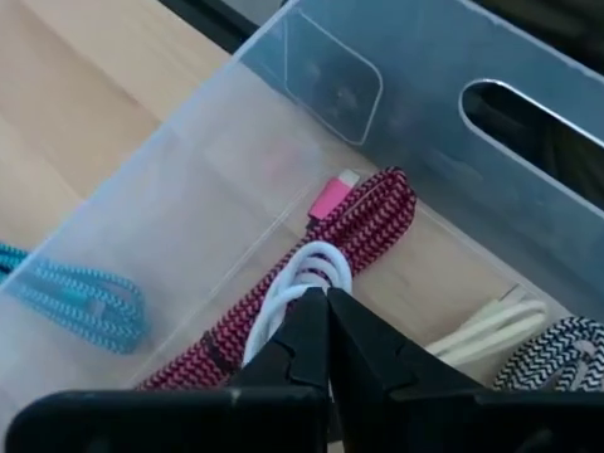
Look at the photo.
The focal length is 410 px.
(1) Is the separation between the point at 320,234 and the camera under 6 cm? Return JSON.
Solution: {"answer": false}
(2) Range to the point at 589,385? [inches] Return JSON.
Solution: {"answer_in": 5}
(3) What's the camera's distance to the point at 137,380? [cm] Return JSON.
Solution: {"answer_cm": 14}
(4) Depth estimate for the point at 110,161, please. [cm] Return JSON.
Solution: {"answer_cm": 17}
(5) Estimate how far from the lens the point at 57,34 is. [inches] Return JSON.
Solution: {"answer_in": 7}
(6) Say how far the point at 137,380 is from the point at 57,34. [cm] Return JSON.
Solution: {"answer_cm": 17}
